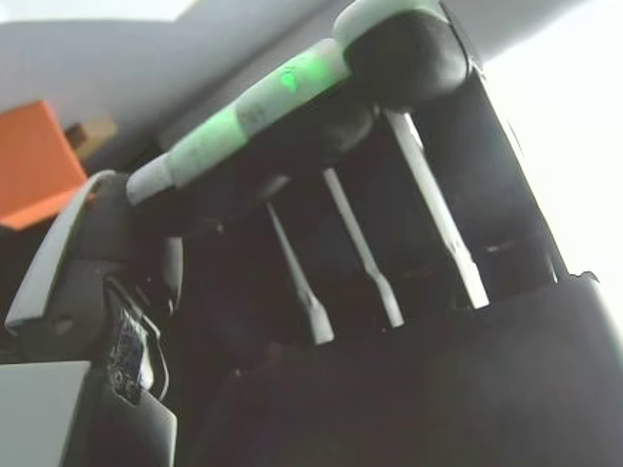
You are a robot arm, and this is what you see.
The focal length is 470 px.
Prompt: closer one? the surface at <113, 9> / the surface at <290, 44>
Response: surface at <113, 9>

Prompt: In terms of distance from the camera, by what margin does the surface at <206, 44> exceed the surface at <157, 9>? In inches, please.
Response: 4

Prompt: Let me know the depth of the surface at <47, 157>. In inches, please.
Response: 13

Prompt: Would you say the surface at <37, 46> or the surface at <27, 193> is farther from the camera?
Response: surface at <27, 193>

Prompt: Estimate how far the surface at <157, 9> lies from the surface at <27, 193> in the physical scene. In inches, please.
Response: 6

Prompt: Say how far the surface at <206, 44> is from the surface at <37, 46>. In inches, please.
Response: 5

